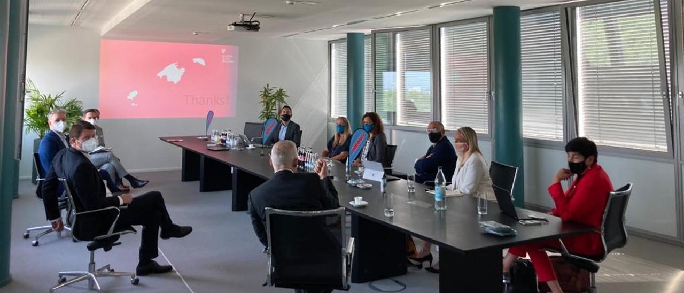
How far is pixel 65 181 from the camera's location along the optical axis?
3.70m

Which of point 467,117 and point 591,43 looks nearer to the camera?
point 591,43

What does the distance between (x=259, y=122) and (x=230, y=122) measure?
2.10ft

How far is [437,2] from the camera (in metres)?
6.22

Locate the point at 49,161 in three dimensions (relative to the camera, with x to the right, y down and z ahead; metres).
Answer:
(-2.97, 0.15, 5.42)

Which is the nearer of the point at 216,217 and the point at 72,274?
the point at 72,274

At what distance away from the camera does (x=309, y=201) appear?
285cm

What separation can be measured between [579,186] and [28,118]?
883cm

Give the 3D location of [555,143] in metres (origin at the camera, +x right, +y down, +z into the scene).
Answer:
(2.64, -0.04, 6.60)

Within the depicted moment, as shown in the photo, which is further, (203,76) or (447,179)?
(203,76)

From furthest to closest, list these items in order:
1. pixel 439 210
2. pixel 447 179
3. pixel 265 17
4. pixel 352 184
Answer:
pixel 265 17 > pixel 447 179 > pixel 352 184 > pixel 439 210

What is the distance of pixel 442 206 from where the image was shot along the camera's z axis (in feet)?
11.5

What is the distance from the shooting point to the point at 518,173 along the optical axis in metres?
6.57

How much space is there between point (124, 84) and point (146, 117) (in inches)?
28.2

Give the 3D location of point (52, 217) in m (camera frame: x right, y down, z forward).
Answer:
(-2.29, 0.57, 4.23)

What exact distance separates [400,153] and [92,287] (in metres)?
6.22

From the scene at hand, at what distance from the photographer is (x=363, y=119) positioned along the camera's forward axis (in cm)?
636

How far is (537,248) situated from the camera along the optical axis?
10.8ft

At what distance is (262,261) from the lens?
4.59m

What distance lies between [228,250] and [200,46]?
658 centimetres

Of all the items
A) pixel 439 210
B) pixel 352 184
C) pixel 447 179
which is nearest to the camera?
pixel 439 210

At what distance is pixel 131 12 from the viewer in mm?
7016

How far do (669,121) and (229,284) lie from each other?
14.9 ft
